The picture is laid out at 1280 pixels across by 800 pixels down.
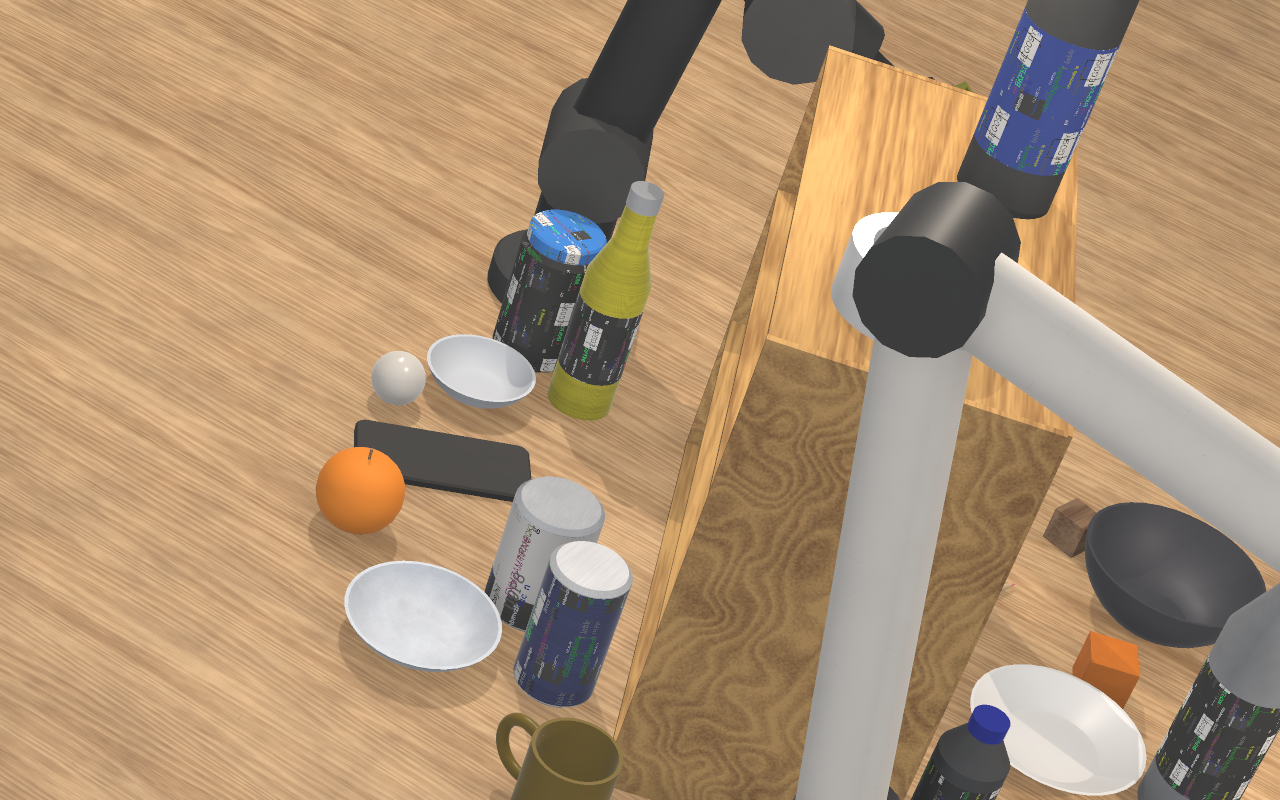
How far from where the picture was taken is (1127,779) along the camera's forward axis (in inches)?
83.17

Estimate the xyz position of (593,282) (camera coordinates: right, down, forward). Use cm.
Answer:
(-4.1, -10.4, 227.6)

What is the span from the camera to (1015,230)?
58.70 inches

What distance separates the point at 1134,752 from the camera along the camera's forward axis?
214.5cm

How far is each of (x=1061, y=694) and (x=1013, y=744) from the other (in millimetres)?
83

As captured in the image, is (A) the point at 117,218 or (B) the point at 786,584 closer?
(B) the point at 786,584

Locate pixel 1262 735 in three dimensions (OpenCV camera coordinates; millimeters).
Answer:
(493, 265, 2042)

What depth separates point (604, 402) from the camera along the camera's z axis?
7.691 ft

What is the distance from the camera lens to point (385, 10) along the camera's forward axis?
2884 millimetres

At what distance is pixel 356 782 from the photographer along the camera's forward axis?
189.3 cm

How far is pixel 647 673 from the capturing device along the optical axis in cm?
190.1

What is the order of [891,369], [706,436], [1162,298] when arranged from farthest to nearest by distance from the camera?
[1162,298] → [706,436] → [891,369]

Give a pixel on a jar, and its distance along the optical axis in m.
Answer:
(546, 285), 2.328 m

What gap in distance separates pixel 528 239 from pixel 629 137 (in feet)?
0.441

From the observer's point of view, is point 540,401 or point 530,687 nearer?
point 530,687

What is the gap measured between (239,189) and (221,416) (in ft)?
1.216

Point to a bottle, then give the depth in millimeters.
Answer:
[607, 312], 2281 millimeters

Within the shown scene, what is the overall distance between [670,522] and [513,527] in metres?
0.239

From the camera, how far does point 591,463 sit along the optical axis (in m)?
2.297
